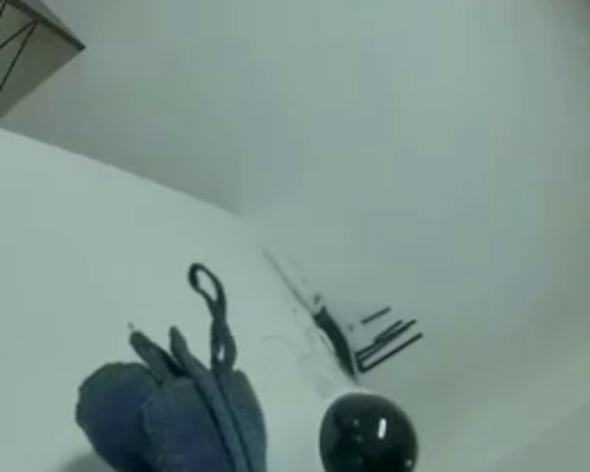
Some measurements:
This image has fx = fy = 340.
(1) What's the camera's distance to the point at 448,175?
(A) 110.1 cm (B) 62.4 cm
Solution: (A)
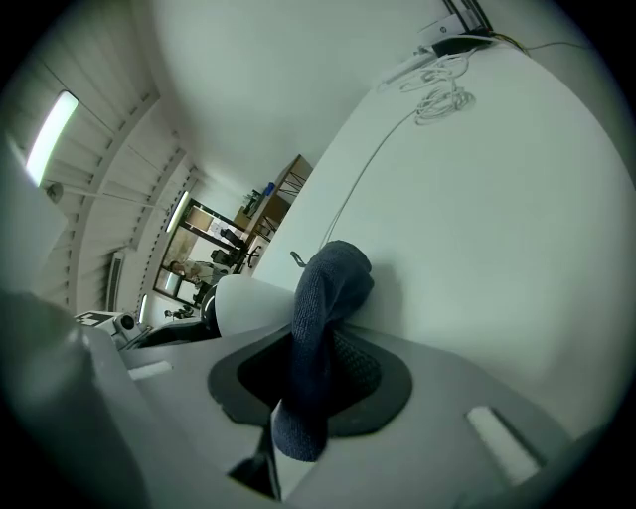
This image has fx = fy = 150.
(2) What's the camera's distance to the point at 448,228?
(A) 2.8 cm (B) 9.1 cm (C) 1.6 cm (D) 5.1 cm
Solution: (B)
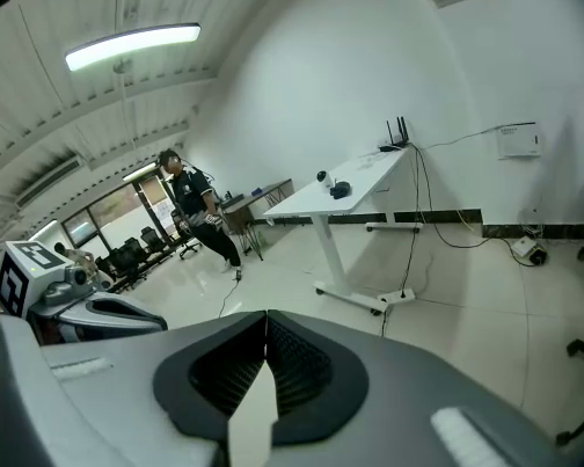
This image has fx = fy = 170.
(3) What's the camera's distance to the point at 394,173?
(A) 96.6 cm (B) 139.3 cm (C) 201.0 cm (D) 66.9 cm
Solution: (B)
